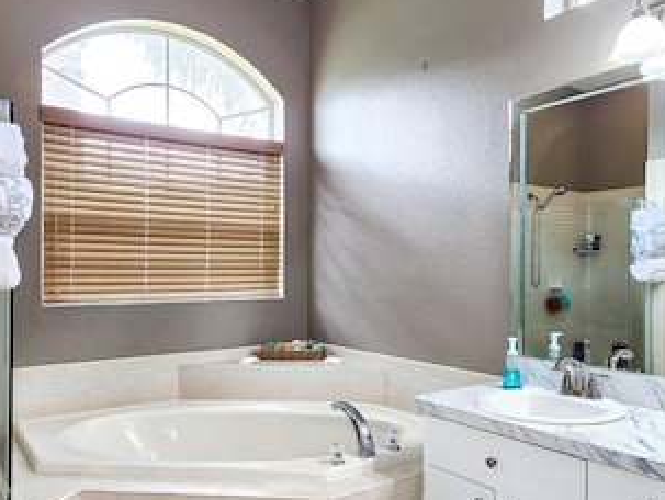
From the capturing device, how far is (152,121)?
3.26 meters

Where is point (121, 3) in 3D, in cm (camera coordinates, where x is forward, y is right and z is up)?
(321, -102, 120)

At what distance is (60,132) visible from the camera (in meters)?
3.05

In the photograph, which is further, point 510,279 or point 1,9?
point 1,9

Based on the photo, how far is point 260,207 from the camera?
3.53 m

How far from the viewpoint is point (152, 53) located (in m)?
3.35

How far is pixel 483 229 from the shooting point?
2.49m

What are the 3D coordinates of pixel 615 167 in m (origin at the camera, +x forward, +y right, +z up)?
(1.99, 0.99, 0.28)

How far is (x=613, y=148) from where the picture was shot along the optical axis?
200 centimetres

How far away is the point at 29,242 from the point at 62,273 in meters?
0.20

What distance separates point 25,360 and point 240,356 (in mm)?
1019

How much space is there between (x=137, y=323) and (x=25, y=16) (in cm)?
150

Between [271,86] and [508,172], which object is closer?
[508,172]

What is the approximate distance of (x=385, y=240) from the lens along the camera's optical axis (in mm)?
3048

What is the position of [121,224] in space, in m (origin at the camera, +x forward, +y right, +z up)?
(3.16, -1.04, 0.10)

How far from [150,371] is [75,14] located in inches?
69.6

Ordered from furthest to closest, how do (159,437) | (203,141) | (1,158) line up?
(203,141)
(159,437)
(1,158)

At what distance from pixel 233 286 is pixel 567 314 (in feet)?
6.35

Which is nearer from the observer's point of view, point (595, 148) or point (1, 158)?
point (1, 158)

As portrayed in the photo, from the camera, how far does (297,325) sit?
11.7 feet

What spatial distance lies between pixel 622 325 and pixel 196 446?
2017 mm

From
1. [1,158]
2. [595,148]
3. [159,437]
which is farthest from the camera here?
[159,437]

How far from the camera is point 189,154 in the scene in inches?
132
